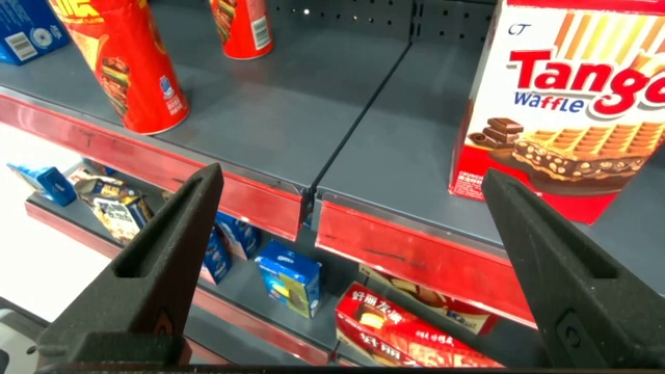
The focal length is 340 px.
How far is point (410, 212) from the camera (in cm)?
26.3
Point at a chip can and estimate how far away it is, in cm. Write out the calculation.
Location: (125, 62)
Edge pixels: (94, 74), (158, 34)
Size in pixels = √((158 − 94)² + (74 − 34)²) = 75 px
Real size ≈ 6.6 cm
Depth = focal length × real size / size in pixels = 340 × 6.6 / 75 = 29.9 cm
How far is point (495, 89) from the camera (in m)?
0.20
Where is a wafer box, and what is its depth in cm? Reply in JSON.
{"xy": [561, 104], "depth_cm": 19.3}
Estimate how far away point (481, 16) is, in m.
0.41
